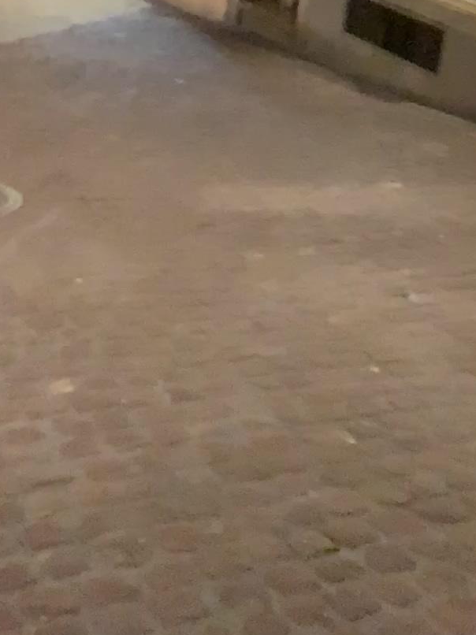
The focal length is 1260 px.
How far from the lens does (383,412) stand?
119 inches

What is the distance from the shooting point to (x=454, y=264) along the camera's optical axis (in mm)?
4151

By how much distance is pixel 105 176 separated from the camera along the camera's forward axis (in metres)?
4.74

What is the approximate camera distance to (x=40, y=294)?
3524 mm

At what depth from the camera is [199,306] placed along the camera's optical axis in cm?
357

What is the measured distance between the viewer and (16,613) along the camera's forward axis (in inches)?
83.9

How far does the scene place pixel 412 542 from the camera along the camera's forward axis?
2.47 meters

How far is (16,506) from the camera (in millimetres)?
2440

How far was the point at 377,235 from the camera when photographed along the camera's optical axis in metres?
4.39

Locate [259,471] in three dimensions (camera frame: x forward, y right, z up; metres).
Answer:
(2.68, 0.05, -0.33)
